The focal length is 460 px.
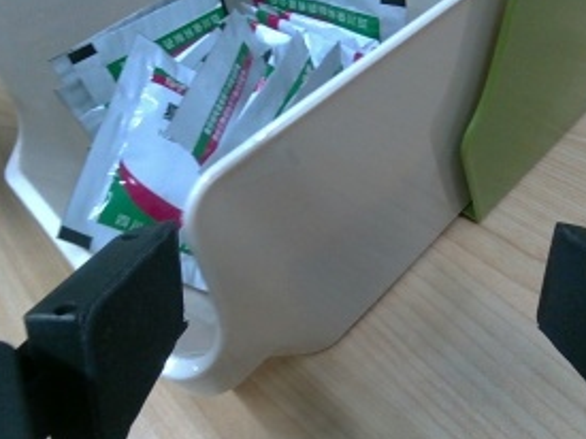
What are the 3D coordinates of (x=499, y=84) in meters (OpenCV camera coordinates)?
(0.062, -0.040, 0.135)

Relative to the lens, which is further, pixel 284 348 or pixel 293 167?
pixel 284 348

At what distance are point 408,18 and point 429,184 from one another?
0.209 ft

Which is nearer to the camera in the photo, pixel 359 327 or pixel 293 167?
pixel 293 167

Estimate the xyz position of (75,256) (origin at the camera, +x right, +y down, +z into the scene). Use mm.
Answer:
(-69, 12, 150)

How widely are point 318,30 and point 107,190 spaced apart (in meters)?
0.100

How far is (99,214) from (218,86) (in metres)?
0.058

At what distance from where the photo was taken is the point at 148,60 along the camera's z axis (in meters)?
0.179

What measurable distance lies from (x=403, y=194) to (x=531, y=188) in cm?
10.4

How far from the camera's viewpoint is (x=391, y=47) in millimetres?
98

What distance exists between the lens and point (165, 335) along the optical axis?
0.082 metres

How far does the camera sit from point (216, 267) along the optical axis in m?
0.090

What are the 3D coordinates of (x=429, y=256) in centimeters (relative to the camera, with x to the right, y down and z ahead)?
(5.9, 1.6, 19.7)

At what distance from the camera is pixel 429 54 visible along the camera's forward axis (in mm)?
109

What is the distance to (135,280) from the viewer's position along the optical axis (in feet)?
0.239

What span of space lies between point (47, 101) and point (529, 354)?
0.672ft

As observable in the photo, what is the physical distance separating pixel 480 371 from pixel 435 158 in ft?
0.259

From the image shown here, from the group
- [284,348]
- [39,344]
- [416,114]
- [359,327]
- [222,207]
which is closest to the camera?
[39,344]

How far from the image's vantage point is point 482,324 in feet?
0.570

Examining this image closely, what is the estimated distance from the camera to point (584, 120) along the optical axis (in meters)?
0.238

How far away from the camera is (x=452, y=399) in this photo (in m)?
0.158

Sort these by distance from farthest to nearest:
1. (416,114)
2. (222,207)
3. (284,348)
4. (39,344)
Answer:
(284,348), (416,114), (222,207), (39,344)

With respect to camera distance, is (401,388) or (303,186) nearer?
(303,186)
